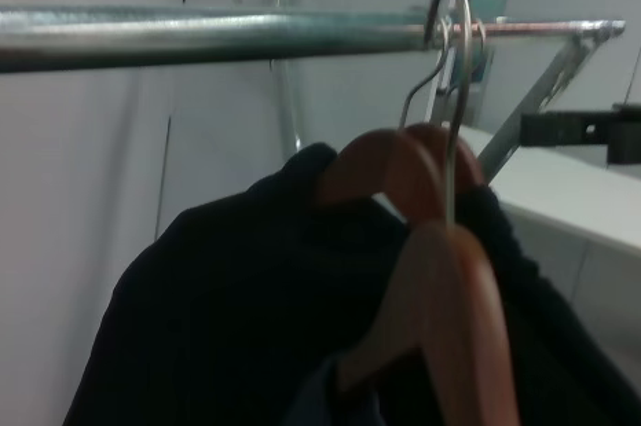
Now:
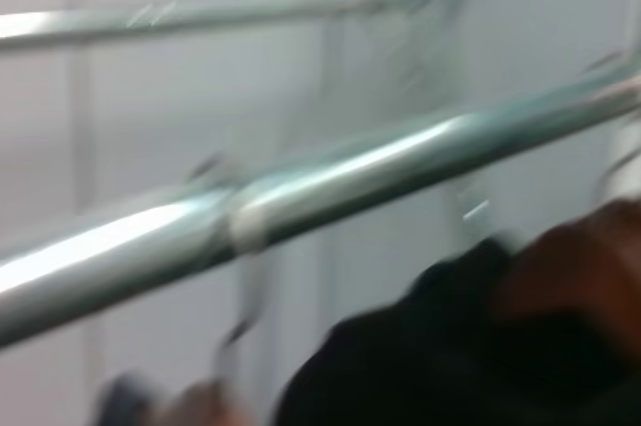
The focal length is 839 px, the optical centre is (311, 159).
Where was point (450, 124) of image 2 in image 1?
[275, 18]
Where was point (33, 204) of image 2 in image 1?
out of view
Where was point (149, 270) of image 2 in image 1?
[59, 54]
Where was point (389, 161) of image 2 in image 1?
[231, 29]
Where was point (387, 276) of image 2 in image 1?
hidden
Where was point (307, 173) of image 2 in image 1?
[173, 20]
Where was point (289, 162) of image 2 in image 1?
[161, 10]
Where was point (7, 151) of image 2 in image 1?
out of view
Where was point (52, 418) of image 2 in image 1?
out of view
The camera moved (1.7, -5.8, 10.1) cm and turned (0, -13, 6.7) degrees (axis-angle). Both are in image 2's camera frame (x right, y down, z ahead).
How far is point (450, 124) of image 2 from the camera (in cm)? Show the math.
Same point in image 1: (275, 18)
Lens distortion: small
Corrected for the turn = (275, 18) rotated by (0, 13, -6.7) degrees = (450, 10)
Parallax in y = 10 − 124 = -114 px
Pixels from centre = 10 − 159 = -149 px
Depth = (focal length × move down − pixels from centre × move ahead) ÷ parallax = (839 × (-5.8) − (-149) × 10.1) ÷ (-114) = (-4866.2 − (-1504.9)) ÷ (-114) = -3361.3 ÷ (-114) = 29.5 cm
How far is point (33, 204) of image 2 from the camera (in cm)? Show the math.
Same point in image 1: out of view, so can't triangulate
Depth by eye ≈ 78.6 cm
